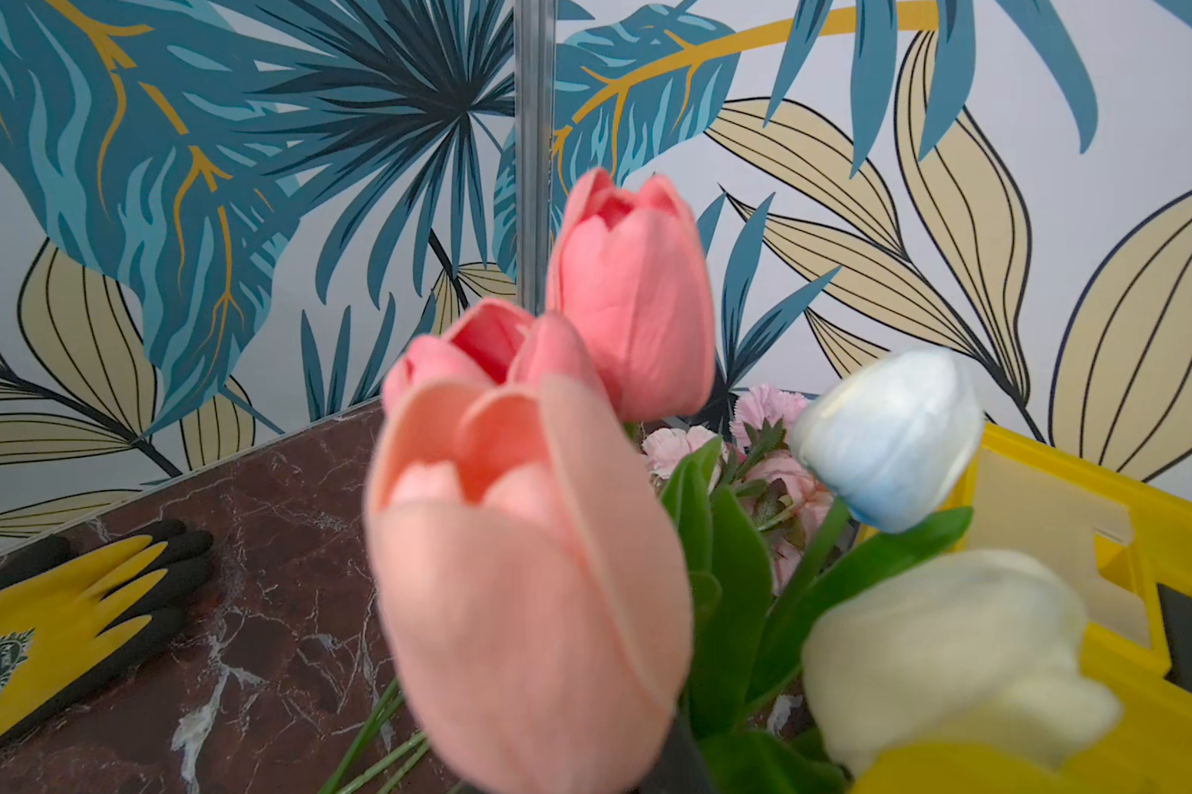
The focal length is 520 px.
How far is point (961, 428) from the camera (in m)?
0.114
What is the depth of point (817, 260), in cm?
44.2
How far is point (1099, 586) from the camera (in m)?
0.237
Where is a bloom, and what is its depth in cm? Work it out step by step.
Position in the image: (769, 405)
Edge pixels: (731, 427), (801, 395)
Span in pixels = sqrt((801 - 731)^2 + (427 - 395)^2) = 77 px
Real span ≈ 6.1 cm
Depth = focal length * real span / span in pixels = 520 * 6.1 / 77 = 41.2 cm
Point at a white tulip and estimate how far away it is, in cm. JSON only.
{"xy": [886, 437], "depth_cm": 11.4}
